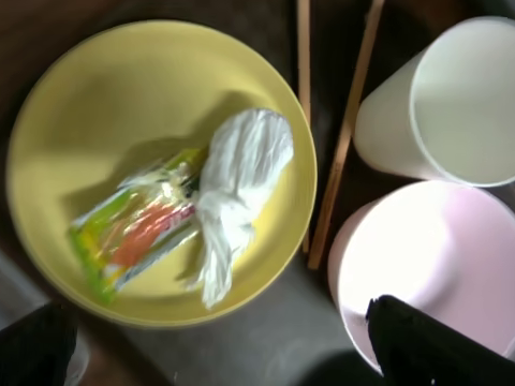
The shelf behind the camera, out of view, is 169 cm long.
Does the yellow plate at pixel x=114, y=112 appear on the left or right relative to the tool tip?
Left.
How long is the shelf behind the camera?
169 cm
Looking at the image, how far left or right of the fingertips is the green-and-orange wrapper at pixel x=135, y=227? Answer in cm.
4.9 cm to the left.
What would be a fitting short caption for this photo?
Tabletop with plate, cups and chopsticks
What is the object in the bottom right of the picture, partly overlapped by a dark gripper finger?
It is a pale pink cup or bowl.
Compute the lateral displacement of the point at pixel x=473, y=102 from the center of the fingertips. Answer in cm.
13.9 cm to the right.
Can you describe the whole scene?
A yellow plate on a dark surface holds a colourful crinkled wrapper and a crumpled piece of white plastic. To its right are two thin brown sticks, a white cup and a pale pink cup or bowl. Dark gripper fingers show at the bottom corners.
